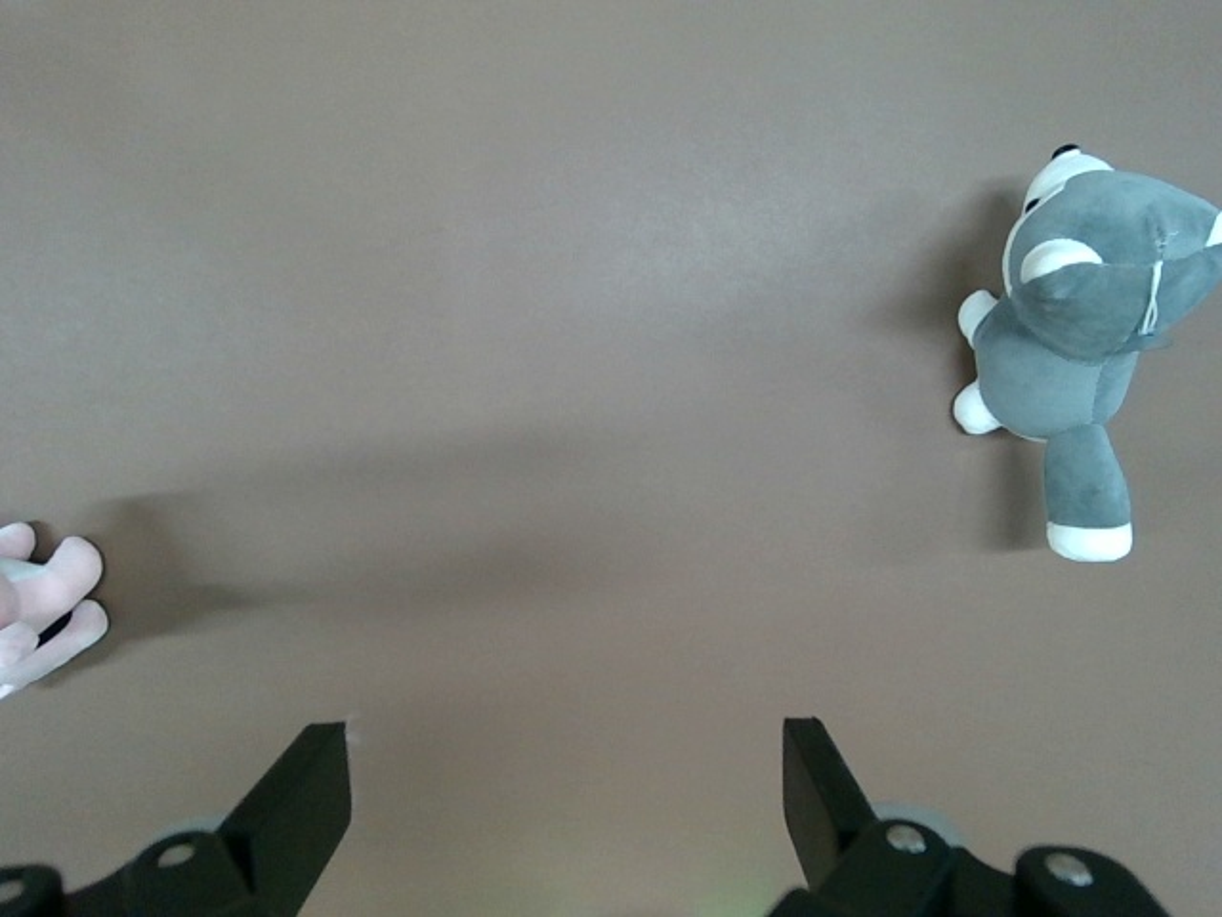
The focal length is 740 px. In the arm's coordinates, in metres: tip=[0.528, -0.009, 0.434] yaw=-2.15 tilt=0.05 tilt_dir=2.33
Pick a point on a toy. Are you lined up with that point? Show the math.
Toy: pixel (1114, 253)
Where the gripper would land: (602, 446)
Offset right in the picture ≈ 0.302 m
Offset up in the picture ≈ 0.130 m
Picture right, in the arm's axes = (cos(yaw), sin(yaw)) = (cos(-2.15), sin(-2.15)) = (-0.547, -0.837)
Picture up, in the arm's axes = (-sin(yaw), cos(yaw)) = (0.837, -0.547)
Move = offset right × picture right + offset up × picture up = 0.302 × (-0.547, -0.837) + 0.130 × (0.837, -0.547) = (-0.056, -0.324) m
Goal = tip + move = (0.528, -0.009) + (-0.056, -0.324) = (0.472, -0.333) m
Length of the move = √((-0.056)² + (-0.324)²) = 0.329 m
Lined up (within 0.02 m)? 0.329 ≥ 0.02, so no
